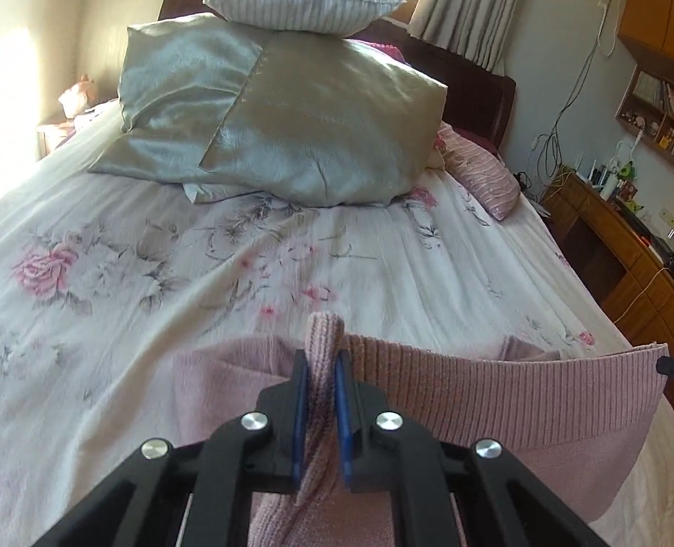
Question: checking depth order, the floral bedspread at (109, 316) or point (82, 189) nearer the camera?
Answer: The floral bedspread at (109, 316).

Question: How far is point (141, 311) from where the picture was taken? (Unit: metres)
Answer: I'd estimate 0.321 metres.

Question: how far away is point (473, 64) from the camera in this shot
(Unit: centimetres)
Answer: That's 126.2 centimetres.

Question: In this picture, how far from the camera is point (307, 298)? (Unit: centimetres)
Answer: Around 40.7 centimetres.

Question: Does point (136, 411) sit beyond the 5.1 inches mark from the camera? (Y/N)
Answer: Y

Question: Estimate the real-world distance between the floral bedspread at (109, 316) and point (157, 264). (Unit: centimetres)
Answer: 11.2 centimetres or so.

